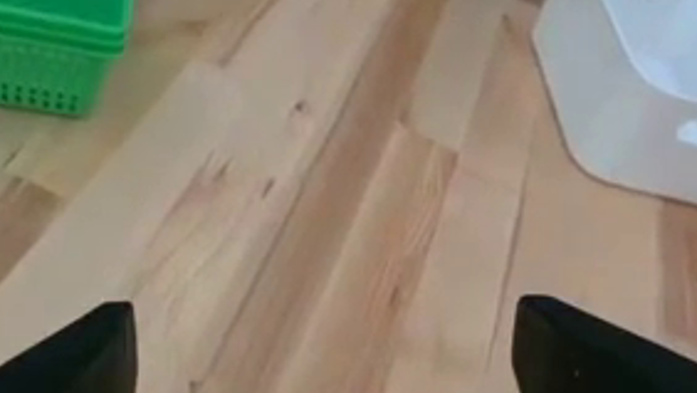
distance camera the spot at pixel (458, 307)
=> about 43.0 centimetres
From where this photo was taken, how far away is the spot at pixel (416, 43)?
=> about 59.9 centimetres
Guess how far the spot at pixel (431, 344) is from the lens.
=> about 40.5 centimetres
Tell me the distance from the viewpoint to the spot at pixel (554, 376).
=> about 9.6 centimetres
